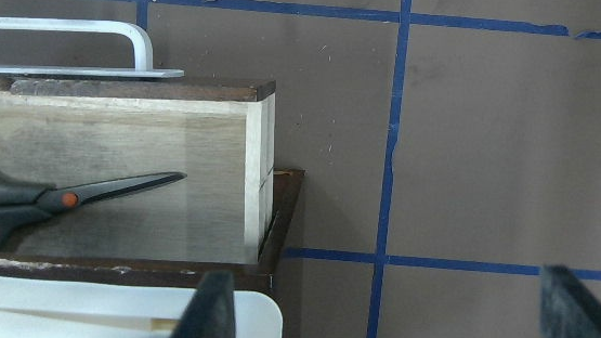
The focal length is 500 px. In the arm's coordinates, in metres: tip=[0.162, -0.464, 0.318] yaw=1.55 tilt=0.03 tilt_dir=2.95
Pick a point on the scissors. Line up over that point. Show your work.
Scissors: at (24, 203)
Spot straight below the gripper: (359, 132)
Offset right in the picture ≈ -0.242 m
Offset up in the picture ≈ -0.026 m
Picture right, in the arm's axes = (cos(yaw), sin(yaw)) = (cos(1.55), sin(1.55)) = (0.021, 1.000)
Picture up, in the arm's axes = (-sin(yaw), cos(yaw)) = (-1.000, 0.021)
Move = offset right × picture right + offset up × picture up = -0.242 × (0.021, 1.000) + (-0.026) × (-1.000, 0.021) = (0.021, -0.243) m
Goal = tip + move = (0.162, -0.464) + (0.021, -0.243) = (0.183, -0.707) m
Length of the move = √(0.021² + (-0.243)²) = 0.244 m
Lined up already (within 0.02 m)? 0.244 ≥ 0.02, so no
